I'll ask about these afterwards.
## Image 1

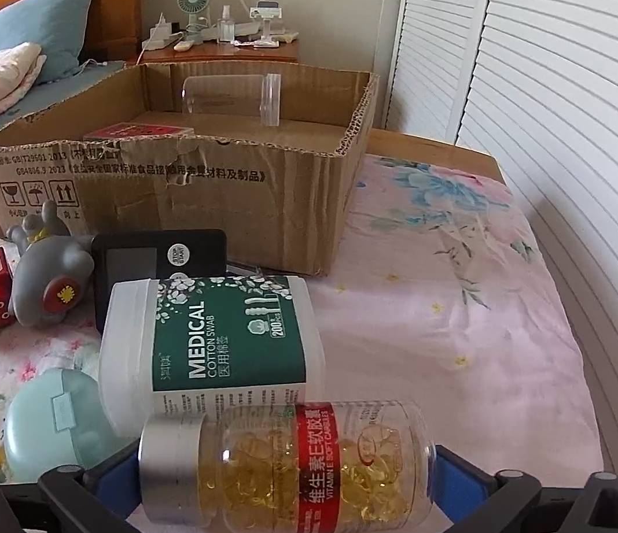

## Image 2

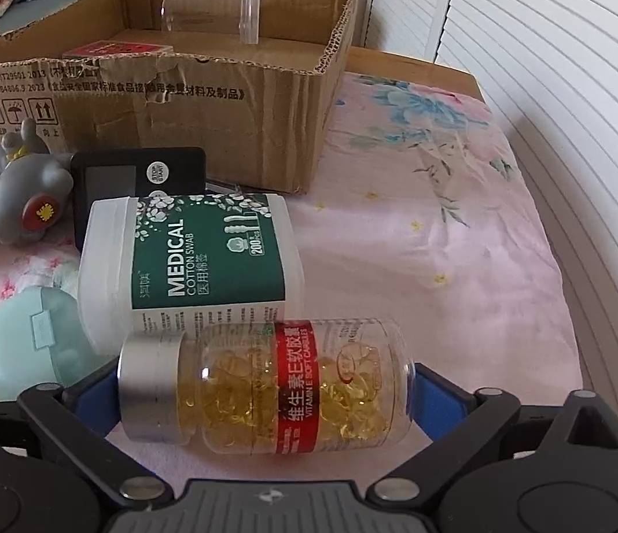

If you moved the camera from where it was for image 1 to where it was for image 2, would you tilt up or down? down
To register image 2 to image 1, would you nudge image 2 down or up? down
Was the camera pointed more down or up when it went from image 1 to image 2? down
